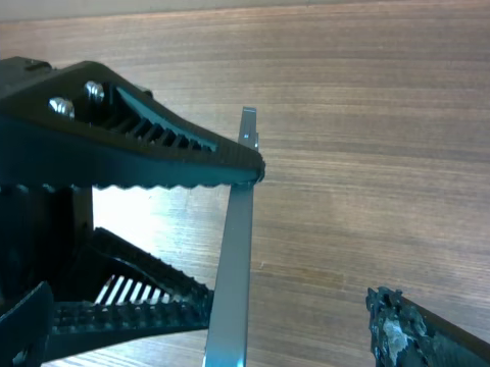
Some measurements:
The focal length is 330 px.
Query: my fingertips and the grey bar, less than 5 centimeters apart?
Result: Yes
